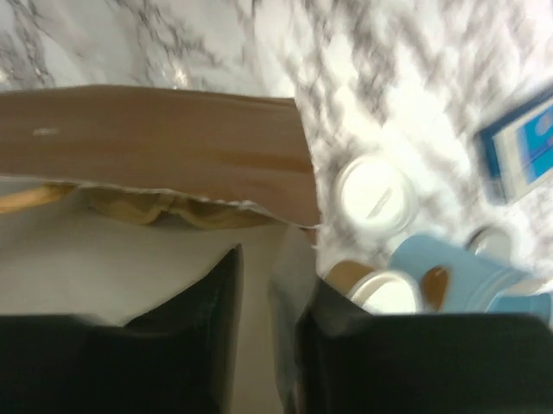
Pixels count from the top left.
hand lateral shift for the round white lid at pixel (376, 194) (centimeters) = 12.4 to the right
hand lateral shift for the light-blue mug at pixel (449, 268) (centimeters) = 20.7 to the right
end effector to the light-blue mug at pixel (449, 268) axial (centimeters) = 11.8
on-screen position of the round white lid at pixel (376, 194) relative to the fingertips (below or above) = above
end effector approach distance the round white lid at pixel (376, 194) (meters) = 0.193
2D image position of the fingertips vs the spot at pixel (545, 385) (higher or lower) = higher
